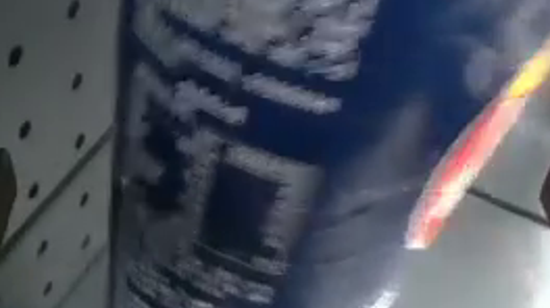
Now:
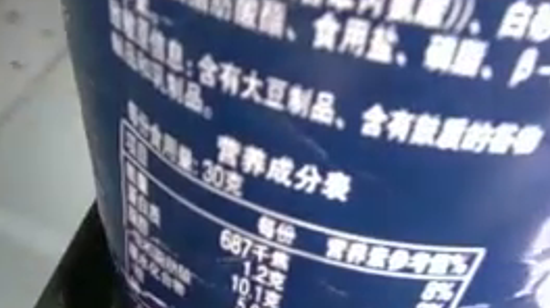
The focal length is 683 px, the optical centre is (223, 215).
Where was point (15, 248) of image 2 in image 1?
out of view
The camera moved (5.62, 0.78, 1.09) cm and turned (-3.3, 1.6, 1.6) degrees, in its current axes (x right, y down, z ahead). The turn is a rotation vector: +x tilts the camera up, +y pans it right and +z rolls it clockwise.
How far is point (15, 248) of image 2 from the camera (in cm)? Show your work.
In image 1: out of view, so can't triangulate
Depth: about 24.3 cm
